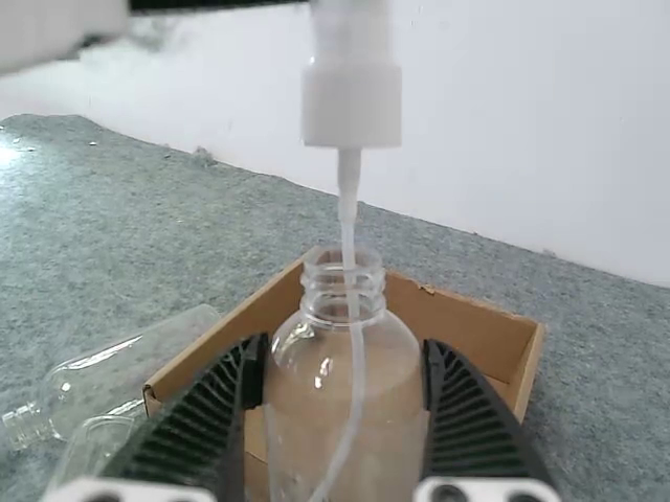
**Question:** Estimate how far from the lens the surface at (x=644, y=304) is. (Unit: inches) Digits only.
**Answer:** 15.8

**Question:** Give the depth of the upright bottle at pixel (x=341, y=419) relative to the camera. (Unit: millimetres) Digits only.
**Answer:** 109

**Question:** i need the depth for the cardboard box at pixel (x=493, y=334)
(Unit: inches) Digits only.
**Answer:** 11.6

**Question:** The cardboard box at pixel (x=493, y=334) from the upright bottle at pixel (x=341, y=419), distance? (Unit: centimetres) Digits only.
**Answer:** 20.8

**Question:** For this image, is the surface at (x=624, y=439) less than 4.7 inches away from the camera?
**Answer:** Nope

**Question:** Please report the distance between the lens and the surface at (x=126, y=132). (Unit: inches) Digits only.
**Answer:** 25.3

